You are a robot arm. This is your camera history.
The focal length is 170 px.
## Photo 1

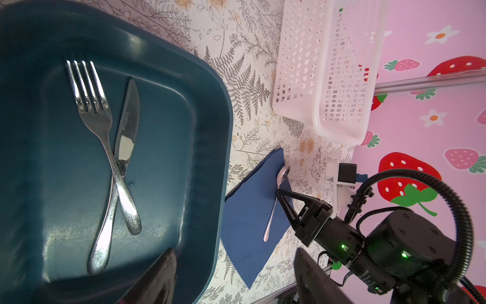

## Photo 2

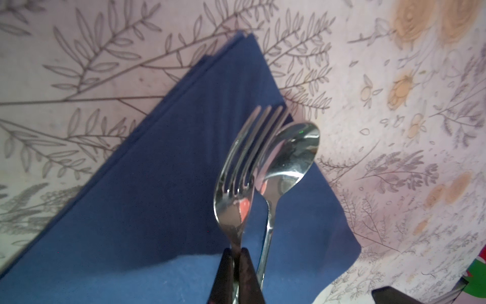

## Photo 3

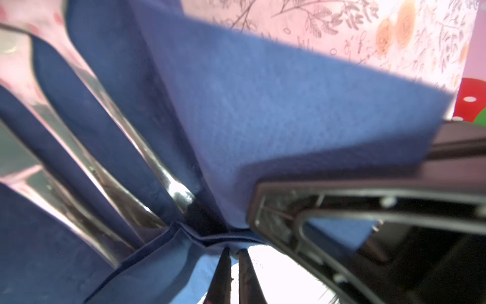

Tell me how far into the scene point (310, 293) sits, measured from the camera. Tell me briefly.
The picture puts point (310, 293) at a depth of 19.6 centimetres.

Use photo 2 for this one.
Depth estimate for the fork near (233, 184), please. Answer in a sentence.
The z-distance from the camera to the fork near (233, 184) is 8.3 centimetres.

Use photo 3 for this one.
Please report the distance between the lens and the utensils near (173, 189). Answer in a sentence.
The utensils near (173, 189) appear at a camera distance of 8.7 centimetres.

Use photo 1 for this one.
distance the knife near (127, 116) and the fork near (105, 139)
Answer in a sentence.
The distance separating the knife near (127, 116) and the fork near (105, 139) is roughly 2.9 centimetres.

